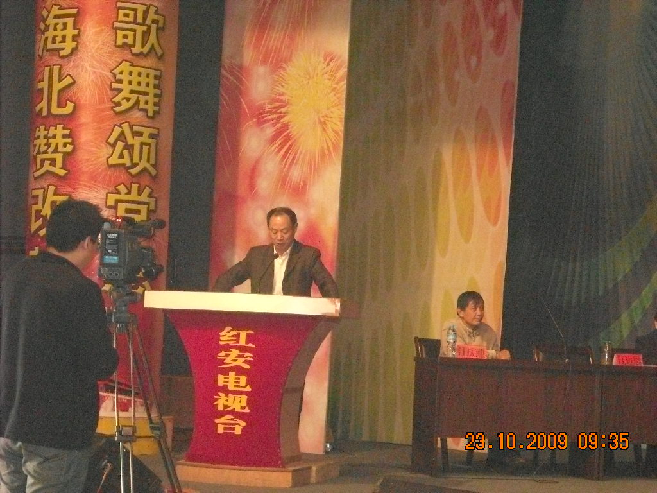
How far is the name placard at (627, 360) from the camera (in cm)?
1372.0
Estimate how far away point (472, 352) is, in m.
13.23
